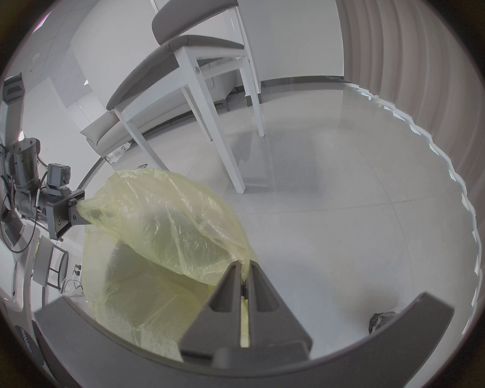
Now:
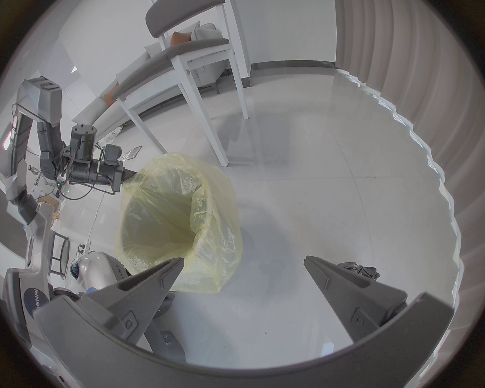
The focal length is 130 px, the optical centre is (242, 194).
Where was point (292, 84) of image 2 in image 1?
[305, 100]
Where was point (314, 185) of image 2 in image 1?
[352, 217]
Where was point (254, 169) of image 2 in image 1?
[278, 197]
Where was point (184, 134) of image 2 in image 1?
[192, 152]
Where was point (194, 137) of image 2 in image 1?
[203, 157]
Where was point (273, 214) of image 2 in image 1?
[307, 258]
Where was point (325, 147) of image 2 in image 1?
[356, 168]
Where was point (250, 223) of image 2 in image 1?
[277, 271]
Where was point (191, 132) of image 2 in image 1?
[200, 151]
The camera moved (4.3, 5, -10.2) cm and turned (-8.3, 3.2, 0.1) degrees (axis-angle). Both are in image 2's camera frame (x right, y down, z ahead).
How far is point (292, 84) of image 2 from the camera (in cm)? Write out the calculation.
Same point in image 1: (305, 100)
Lens distortion: too large to triangulate
Depth ≈ 88.2 cm
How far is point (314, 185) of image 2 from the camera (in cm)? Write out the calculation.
Same point in image 1: (352, 217)
Lens distortion: too large to triangulate
Depth ≈ 42.5 cm
